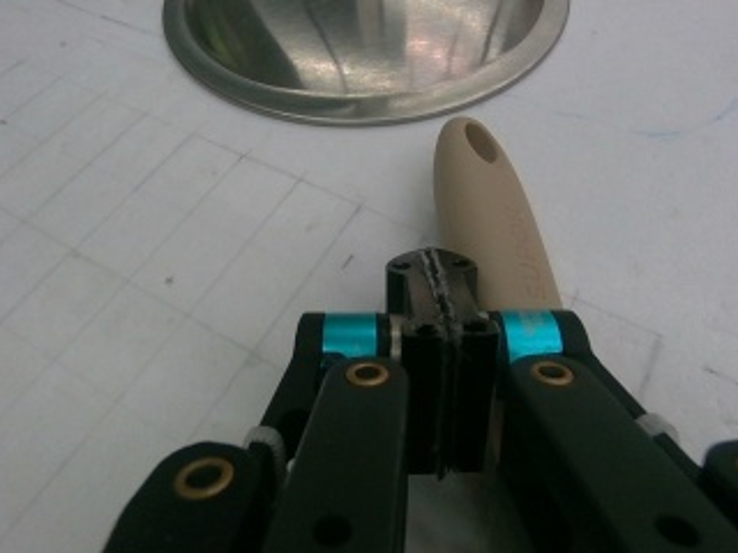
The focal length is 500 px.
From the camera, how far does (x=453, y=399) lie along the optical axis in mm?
74

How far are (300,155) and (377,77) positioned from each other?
3.6cm

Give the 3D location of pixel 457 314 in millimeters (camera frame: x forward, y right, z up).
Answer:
(76, 13, -6)

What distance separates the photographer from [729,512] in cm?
5.0

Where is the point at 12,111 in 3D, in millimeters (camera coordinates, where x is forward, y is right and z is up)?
(160, -113, 53)

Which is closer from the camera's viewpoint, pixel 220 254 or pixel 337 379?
pixel 337 379

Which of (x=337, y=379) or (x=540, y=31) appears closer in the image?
(x=337, y=379)

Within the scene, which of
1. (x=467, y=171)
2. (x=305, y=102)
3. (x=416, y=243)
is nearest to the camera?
(x=467, y=171)

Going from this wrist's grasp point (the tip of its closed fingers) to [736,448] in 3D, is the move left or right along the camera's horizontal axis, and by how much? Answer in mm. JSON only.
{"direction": "right", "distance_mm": 31}

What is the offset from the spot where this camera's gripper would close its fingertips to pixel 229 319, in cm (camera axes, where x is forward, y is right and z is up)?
(0.6, -4.3, -0.4)

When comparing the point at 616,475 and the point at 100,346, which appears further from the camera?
the point at 100,346

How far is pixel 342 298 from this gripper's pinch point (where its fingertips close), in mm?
18

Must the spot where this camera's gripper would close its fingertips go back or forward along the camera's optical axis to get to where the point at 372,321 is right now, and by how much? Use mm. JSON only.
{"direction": "back", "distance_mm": 34}

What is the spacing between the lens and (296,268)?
124 mm

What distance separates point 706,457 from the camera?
2.13 inches

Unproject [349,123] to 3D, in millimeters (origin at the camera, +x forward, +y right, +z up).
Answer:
(148, -6, 45)

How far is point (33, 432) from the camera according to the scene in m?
0.11

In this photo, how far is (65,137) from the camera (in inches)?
6.00

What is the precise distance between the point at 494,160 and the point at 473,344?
0.05 m

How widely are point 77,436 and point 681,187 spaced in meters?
0.16

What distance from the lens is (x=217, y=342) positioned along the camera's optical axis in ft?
0.38

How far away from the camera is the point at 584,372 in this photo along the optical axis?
0.07 m

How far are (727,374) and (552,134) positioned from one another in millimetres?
77

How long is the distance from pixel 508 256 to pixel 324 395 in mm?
46

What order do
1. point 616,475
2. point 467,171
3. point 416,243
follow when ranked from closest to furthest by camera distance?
point 616,475 < point 467,171 < point 416,243

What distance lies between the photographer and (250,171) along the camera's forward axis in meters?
0.14

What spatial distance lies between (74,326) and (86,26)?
0.412ft
